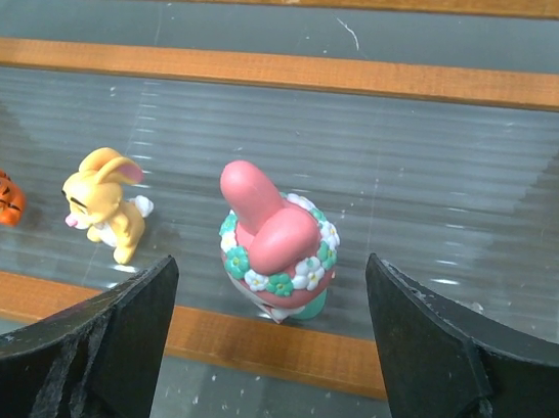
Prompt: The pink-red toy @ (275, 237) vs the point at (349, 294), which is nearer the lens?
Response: the pink-red toy @ (275, 237)

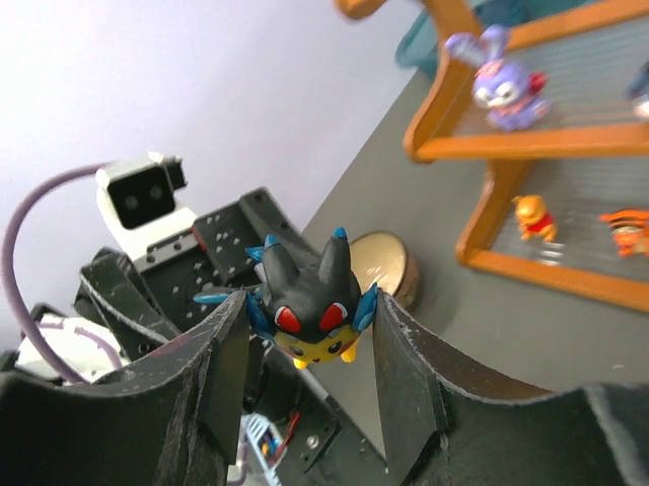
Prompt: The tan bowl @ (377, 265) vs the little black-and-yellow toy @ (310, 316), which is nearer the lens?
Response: the little black-and-yellow toy

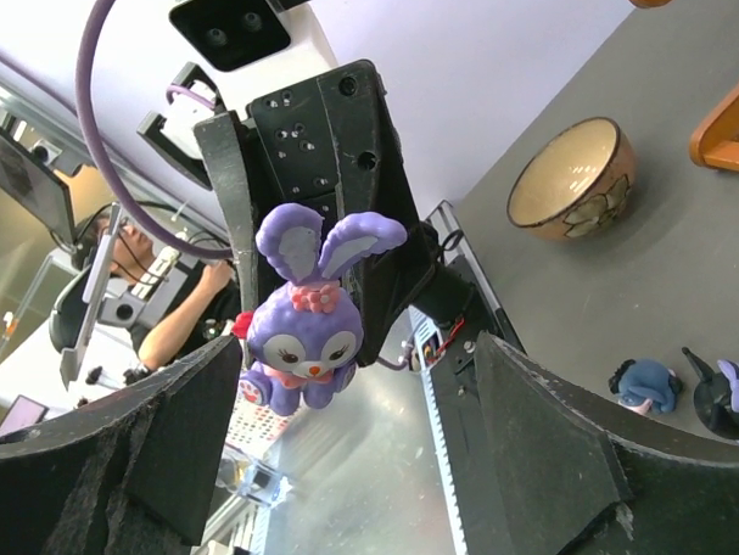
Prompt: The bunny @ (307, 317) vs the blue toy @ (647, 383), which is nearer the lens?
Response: the bunny

